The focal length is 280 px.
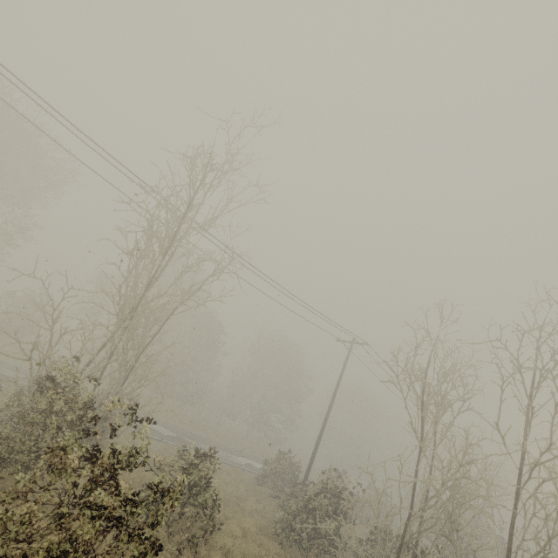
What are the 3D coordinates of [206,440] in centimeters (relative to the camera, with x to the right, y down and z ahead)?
(-689, 1532, 2642)

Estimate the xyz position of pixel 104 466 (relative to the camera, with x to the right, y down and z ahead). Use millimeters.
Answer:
(-3214, 3438, 5129)

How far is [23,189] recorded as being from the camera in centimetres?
2502

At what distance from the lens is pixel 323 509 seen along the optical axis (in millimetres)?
12555

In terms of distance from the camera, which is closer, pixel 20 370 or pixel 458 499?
pixel 458 499

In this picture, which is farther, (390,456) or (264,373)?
(390,456)

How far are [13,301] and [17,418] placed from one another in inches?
999

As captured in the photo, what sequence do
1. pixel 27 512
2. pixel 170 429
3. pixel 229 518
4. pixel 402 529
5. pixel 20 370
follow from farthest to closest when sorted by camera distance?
pixel 402 529 > pixel 170 429 > pixel 20 370 > pixel 229 518 > pixel 27 512

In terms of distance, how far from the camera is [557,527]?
1583cm

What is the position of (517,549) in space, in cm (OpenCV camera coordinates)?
(593, 673, 694)

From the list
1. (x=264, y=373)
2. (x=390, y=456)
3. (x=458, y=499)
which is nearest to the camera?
(x=458, y=499)

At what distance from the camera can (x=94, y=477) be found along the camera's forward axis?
16.9ft

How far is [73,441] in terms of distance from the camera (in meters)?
4.99

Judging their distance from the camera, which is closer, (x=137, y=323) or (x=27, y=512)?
(x=27, y=512)

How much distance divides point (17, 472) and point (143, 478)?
6.04m

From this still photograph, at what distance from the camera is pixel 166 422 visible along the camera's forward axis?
85.7 feet

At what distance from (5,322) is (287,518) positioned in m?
30.2

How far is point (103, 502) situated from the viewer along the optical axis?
14.6 ft

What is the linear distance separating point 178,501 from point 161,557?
6.21 m

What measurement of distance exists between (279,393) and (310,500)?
29.3 metres
